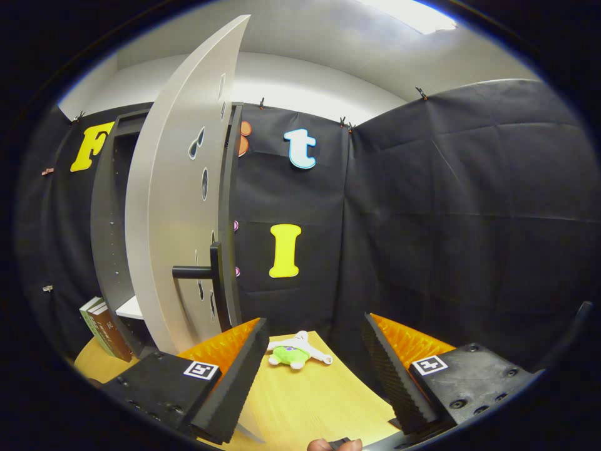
<question>Compared with the spot at <427, 226>, is the spot at <451, 262> farther from the camera? Yes or no?</question>
<answer>no</answer>
<question>Given 20 inches, is the spot at <308, 270> nearer the camera than that? Yes or no?</question>
<answer>no</answer>
<question>I need to know: is the spot at <320, 235> nearer the camera than the spot at <457, 137> is? Yes or no?</question>
<answer>no</answer>
<question>How far does the camera sit from the spot at <290, 300> in inches? Roughly is fine. Reply in plain English.</question>
<answer>Its depth is about 46 inches.</answer>
<question>The spot at <320, 235> and the spot at <457, 137>: distance in inches? Roughly is fine. Reply in plain English.</question>
<answer>It comes to 38 inches.</answer>
